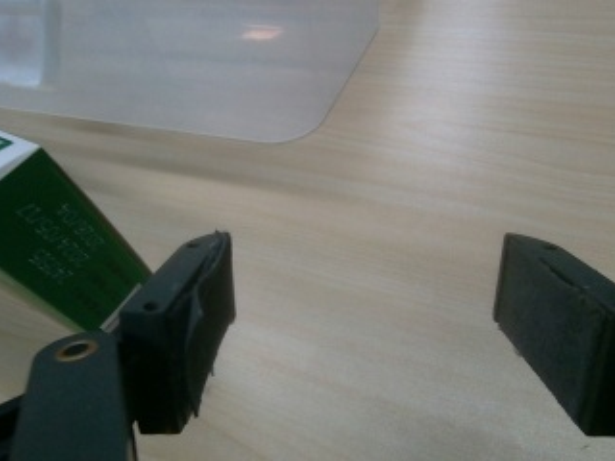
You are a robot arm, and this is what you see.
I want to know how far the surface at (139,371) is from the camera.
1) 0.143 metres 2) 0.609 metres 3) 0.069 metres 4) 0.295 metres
3

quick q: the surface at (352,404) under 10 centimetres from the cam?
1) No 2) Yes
1

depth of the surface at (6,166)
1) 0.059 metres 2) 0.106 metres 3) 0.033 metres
2

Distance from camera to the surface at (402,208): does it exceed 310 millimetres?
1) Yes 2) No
2

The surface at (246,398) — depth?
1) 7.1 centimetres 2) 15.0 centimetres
2

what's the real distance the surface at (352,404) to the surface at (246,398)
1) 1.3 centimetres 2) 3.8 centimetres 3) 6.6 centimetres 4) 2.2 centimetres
2

